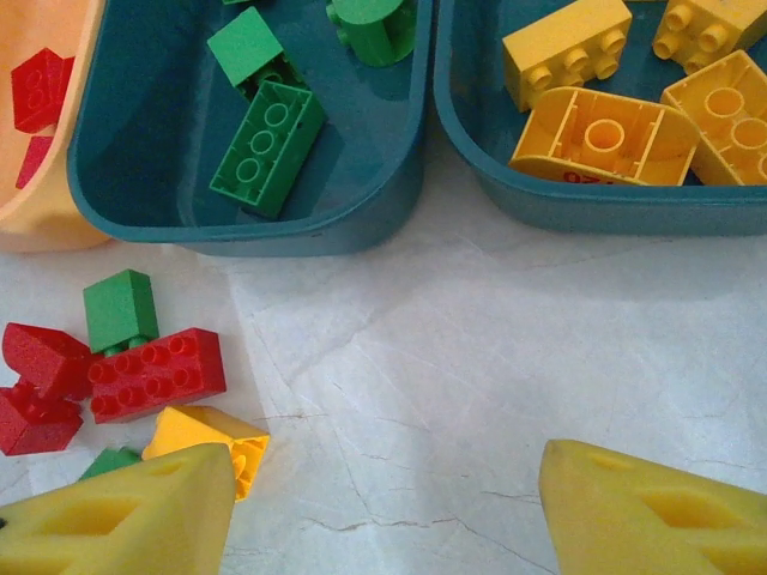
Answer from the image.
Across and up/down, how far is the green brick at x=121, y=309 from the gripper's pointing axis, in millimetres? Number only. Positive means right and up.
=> [-138, -46]
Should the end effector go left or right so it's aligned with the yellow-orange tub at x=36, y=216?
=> left
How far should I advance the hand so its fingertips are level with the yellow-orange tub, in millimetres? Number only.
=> 145
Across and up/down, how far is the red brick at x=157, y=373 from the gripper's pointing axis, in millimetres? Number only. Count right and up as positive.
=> [-109, -64]
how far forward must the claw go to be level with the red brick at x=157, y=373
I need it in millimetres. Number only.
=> 118
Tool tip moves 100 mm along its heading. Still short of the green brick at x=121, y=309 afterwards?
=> Yes
